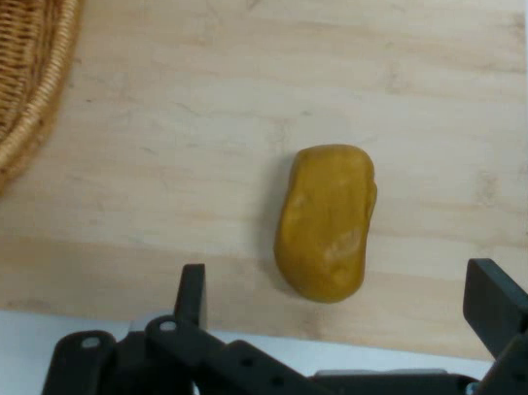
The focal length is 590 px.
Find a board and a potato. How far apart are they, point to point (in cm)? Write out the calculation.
Board: at (218, 125), depth ≈ 39.1 cm
Potato: at (327, 221), depth ≈ 32.8 cm
Gap across the image ≈ 8.9 cm
Depth gap = 39.1 − 32.8 = 6.3 cm
Distance = √(gap across the image² + depth gap²) = √(8.9² + 6.3²) = 10.9 cm
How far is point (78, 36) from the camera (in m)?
0.407
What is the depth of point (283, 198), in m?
0.378
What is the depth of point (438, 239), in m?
0.373
